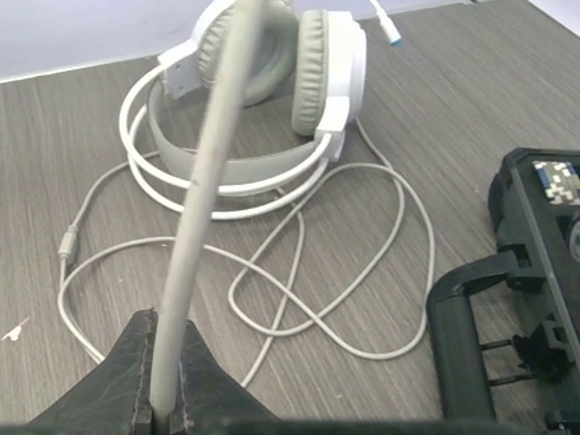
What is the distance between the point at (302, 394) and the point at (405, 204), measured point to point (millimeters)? 193 millimeters
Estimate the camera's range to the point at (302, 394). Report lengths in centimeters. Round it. 36 centimeters
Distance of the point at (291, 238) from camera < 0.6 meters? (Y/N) Y
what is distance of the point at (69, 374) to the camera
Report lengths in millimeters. 344 millimeters
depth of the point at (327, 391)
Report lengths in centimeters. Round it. 36 centimeters
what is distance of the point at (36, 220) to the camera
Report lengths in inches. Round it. 17 inches
